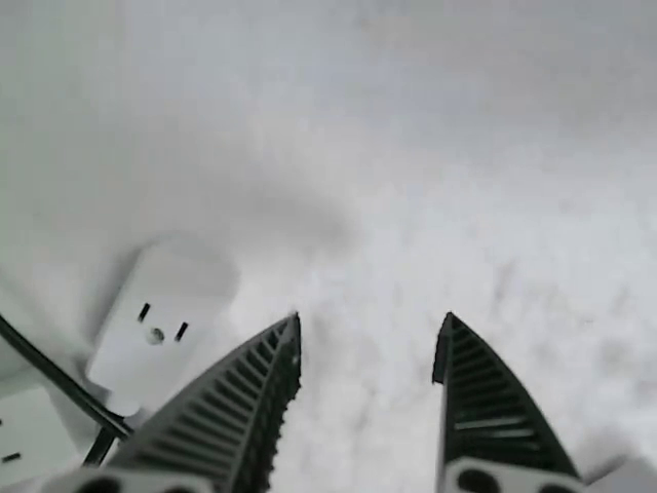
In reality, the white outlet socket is 1.1 inches wide.
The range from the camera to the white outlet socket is 5.3 inches.
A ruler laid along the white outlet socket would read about 2.2 inches.
